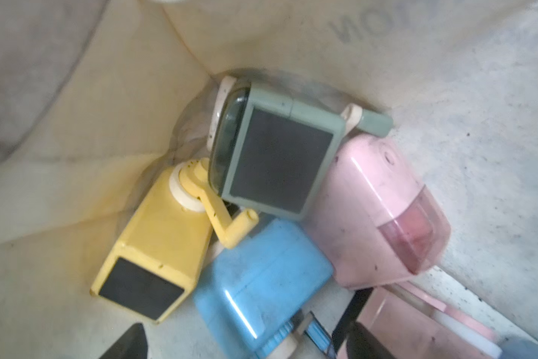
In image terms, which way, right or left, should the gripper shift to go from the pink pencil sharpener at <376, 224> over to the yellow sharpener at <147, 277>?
left
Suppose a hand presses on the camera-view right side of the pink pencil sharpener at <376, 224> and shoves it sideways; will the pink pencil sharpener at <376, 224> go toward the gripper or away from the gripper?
toward the gripper
